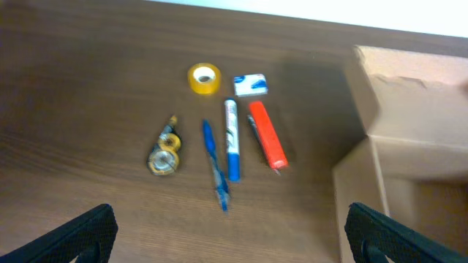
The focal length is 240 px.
<question>I want to add a text label beside the yellow tape roll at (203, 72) on its side away from the gripper. Should it go to the right or left of the yellow tape roll?</question>
<answer>Left.</answer>
<question>In a 1x2 grid whose cells are indexed by increasing x, which cell contains the box at (402, 172), column 1 or column 0?</question>
<answer>Column 1.</answer>
